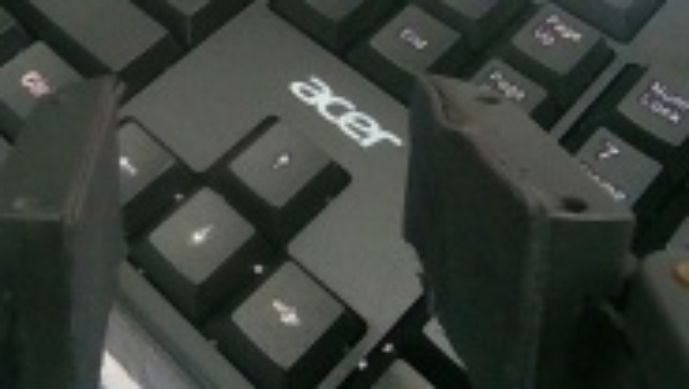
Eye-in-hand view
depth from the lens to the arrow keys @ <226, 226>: 13.5 centimeters.
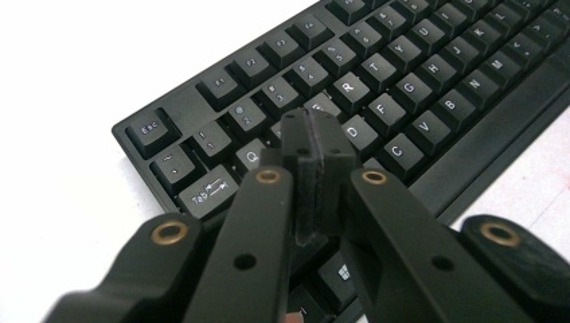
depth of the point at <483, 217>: 6.7 centimeters.
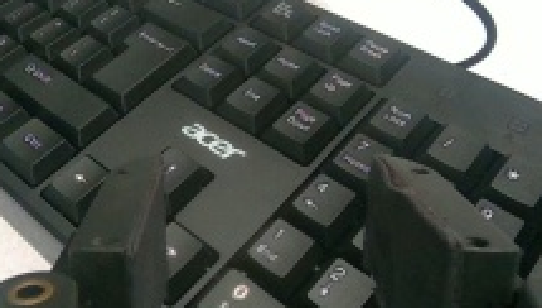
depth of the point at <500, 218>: 14.6 centimeters.
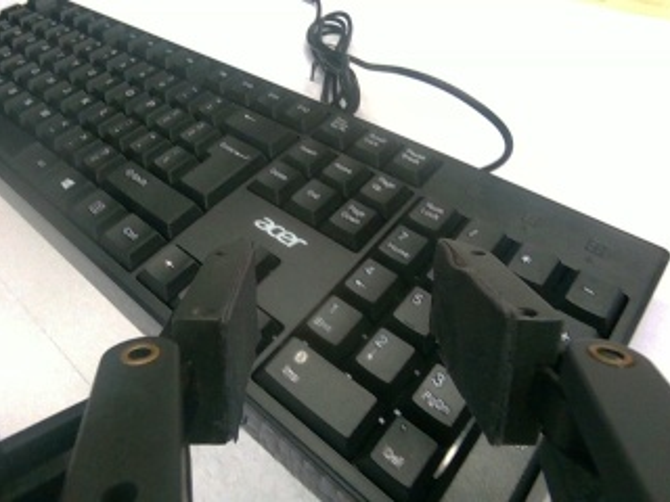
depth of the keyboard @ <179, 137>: 20.9 centimeters.
